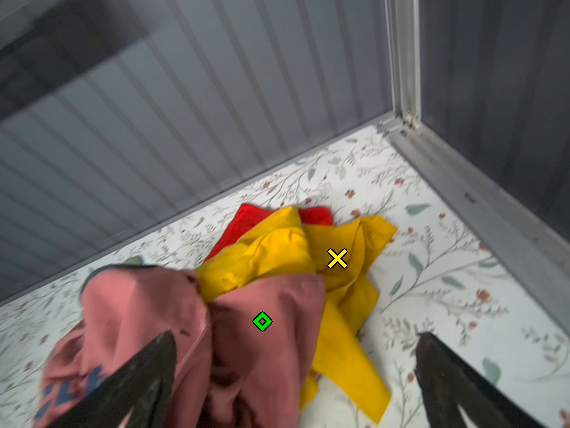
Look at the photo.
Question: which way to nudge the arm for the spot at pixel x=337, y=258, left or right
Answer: Compared with the jaws, the spot at pixel x=337, y=258 is off to the right.

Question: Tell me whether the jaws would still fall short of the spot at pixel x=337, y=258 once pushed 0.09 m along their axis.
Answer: Yes

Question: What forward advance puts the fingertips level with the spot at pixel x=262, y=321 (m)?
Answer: The fingertips would draw even with the spot at pixel x=262, y=321 after a forward move of 0.077 m.

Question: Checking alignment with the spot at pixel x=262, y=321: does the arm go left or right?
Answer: Compared with the jaws, the spot at pixel x=262, y=321 is off to the left.

